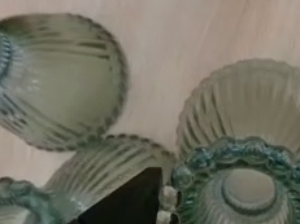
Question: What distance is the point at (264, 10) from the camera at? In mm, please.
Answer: roughly 194 mm

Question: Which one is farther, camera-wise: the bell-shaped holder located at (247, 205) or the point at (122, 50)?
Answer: the point at (122, 50)

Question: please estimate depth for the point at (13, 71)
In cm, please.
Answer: roughly 16.5 cm

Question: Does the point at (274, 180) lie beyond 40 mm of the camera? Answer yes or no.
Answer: yes

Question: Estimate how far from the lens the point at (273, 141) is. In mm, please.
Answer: roughly 100 mm

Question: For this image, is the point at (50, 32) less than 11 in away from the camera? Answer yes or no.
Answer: yes

